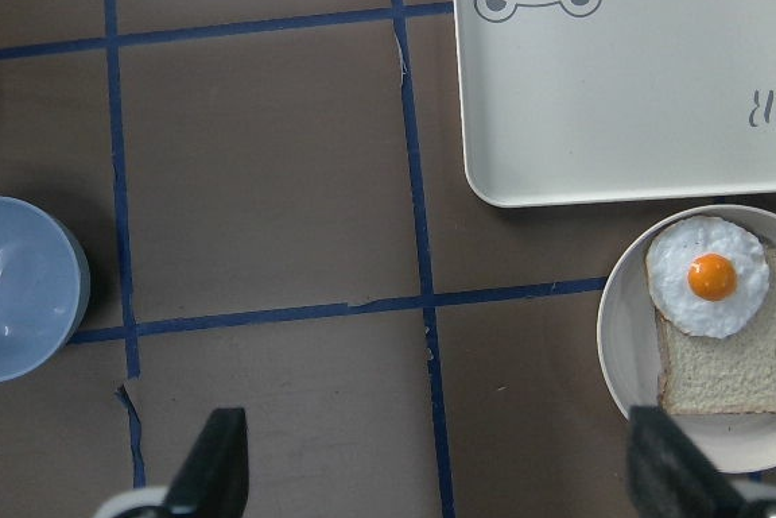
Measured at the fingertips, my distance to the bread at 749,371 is 0.41 m.
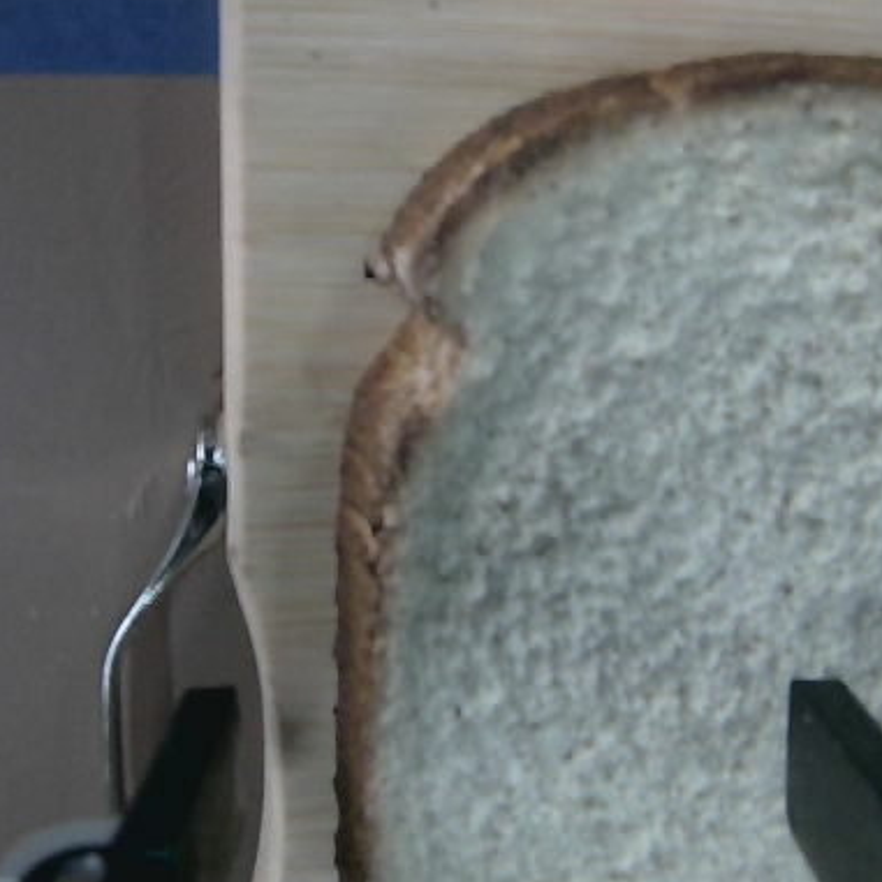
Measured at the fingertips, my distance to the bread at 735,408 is 0.06 m.
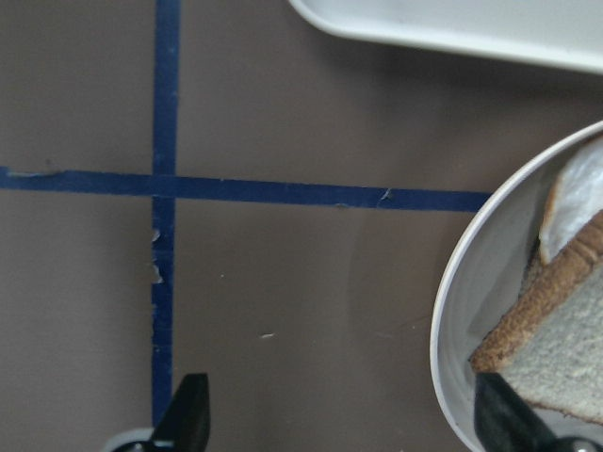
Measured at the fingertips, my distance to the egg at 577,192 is 0.13 m.
